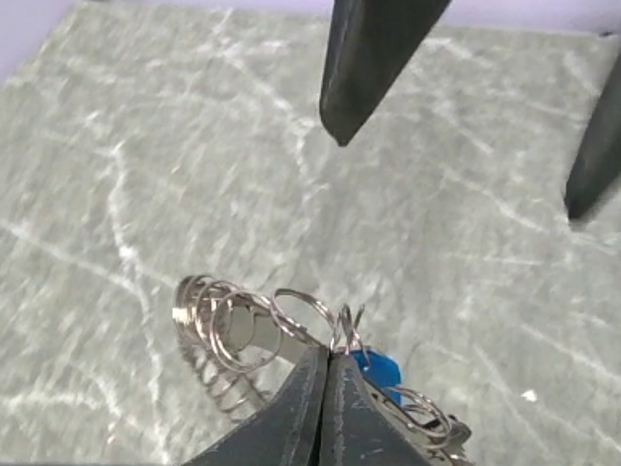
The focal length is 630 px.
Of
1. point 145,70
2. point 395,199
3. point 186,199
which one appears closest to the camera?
point 395,199

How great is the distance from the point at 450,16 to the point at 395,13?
2.035 ft

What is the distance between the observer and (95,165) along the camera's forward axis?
25.89 inches

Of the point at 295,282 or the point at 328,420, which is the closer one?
the point at 328,420

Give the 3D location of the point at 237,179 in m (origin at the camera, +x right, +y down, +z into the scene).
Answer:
(-0.068, -0.049, 0.612)

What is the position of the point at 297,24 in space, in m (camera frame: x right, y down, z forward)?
(-0.013, -0.239, 0.756)

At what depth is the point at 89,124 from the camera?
701mm

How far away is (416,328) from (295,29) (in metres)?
0.42

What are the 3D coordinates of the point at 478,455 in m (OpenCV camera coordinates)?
(0.113, 0.150, 0.407)

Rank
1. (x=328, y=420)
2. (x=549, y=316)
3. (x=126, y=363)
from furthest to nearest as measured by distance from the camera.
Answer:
(x=126, y=363) → (x=549, y=316) → (x=328, y=420)

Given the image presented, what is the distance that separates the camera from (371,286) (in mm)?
509

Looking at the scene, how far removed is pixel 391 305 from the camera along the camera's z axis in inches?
19.49

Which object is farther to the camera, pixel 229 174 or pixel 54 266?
pixel 229 174

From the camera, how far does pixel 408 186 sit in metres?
0.57

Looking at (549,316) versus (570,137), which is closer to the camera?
(549,316)

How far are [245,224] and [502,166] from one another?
0.24 meters

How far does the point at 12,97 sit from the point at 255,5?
314mm

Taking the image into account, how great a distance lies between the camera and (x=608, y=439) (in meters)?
0.40

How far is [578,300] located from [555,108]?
0.722 ft

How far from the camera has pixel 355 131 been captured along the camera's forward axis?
169 millimetres

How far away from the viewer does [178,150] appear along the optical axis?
2.134ft

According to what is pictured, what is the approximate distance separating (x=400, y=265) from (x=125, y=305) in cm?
23.4

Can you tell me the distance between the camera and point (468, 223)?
0.53 metres
